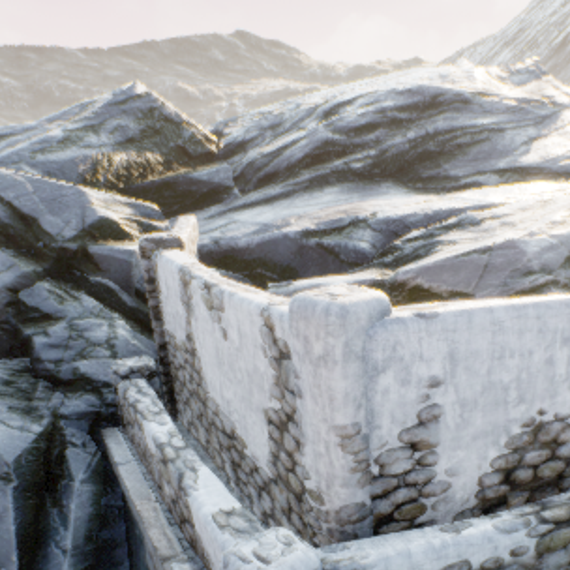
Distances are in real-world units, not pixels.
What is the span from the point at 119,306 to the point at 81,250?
53.5 inches

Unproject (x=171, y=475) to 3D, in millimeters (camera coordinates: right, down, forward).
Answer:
(-1387, 2378, 7333)

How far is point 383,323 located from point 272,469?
101 inches

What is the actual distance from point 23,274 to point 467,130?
1351 centimetres

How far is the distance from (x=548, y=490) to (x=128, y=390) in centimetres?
663

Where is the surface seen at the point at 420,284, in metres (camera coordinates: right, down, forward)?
(2.23, 0.02, 9.66)

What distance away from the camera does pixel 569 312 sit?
18.3ft

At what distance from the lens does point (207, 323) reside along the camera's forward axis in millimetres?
8095

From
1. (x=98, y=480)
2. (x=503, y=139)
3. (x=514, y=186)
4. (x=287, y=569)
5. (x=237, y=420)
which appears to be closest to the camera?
(x=287, y=569)

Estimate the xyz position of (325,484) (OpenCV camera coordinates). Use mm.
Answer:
(383, 1874, 5380)

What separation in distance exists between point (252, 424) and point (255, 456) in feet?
1.43

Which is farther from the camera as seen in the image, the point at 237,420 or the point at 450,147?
the point at 450,147

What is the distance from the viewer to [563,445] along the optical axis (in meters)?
5.85

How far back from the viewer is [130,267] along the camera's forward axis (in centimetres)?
1277

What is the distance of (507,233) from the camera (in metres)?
10.2

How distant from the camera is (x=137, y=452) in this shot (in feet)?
31.6

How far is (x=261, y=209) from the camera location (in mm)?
17895

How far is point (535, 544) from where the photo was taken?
5375mm

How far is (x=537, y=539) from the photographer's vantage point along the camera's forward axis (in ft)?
17.6

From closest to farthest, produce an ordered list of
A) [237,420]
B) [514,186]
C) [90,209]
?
[237,420]
[90,209]
[514,186]

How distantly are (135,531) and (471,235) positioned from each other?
786 centimetres

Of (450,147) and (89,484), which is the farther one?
(450,147)

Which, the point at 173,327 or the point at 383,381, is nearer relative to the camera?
the point at 383,381
